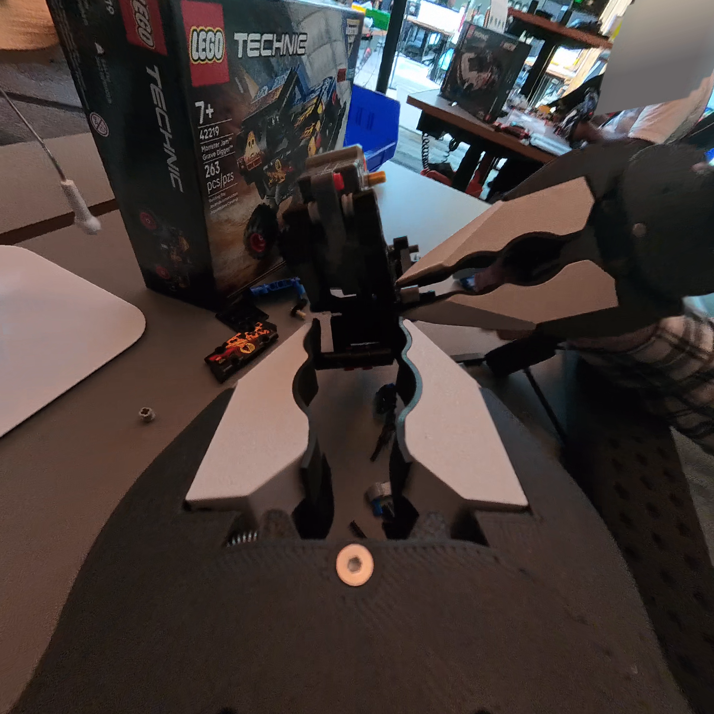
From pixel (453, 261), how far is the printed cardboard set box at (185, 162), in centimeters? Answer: 16.5 cm
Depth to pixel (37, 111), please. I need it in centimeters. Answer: 185.0 cm
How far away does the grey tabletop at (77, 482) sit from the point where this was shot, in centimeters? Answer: 16.7 cm
